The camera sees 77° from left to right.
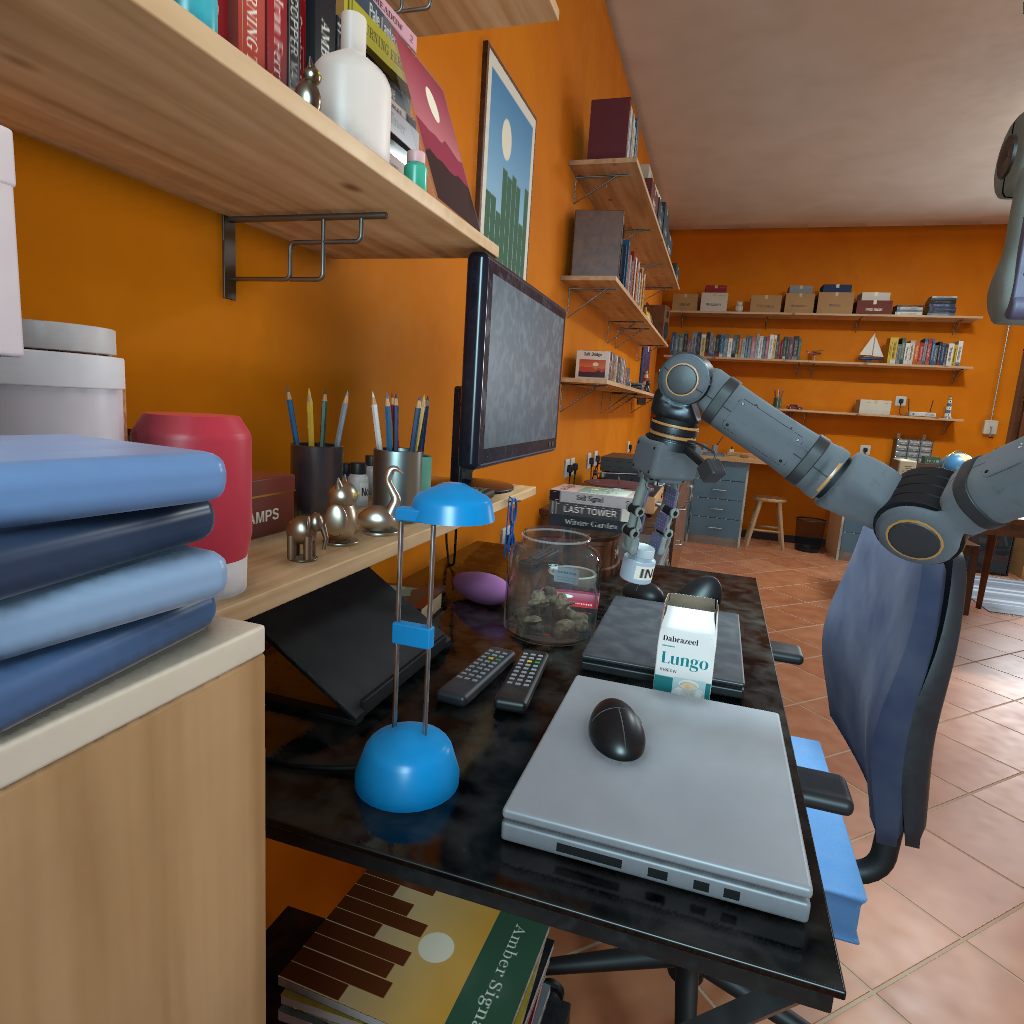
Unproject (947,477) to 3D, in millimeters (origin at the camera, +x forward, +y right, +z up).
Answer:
(718, 489, 39)

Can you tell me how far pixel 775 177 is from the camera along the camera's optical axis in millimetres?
4557

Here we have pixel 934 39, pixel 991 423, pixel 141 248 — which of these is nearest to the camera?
pixel 141 248

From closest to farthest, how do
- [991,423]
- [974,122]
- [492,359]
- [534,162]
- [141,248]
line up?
[141,248] → [492,359] → [534,162] → [974,122] → [991,423]

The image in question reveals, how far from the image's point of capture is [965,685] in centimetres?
295.9

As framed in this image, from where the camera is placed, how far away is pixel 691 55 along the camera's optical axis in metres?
3.07

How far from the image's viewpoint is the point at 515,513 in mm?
1206

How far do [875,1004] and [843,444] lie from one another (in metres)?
5.35

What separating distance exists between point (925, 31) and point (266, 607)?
12.092 feet

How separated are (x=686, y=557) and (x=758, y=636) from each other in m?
4.10

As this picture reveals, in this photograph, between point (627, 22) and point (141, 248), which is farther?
point (627, 22)

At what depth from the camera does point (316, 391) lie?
1.09 meters

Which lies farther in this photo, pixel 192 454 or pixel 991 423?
pixel 991 423

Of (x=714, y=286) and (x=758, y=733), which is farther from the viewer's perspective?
(x=714, y=286)

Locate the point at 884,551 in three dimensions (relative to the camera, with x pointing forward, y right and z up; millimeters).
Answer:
(1031, 601, -64)

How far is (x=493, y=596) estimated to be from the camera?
4.133ft

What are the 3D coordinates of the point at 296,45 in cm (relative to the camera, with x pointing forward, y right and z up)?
(67.0, -22.6, 48.9)

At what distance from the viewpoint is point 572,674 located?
994mm

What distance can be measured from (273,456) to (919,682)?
3.205ft

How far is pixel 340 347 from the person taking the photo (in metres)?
1.14

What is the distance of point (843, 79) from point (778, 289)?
2.75m

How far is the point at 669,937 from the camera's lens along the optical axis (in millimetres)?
509

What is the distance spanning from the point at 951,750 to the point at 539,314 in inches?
90.41
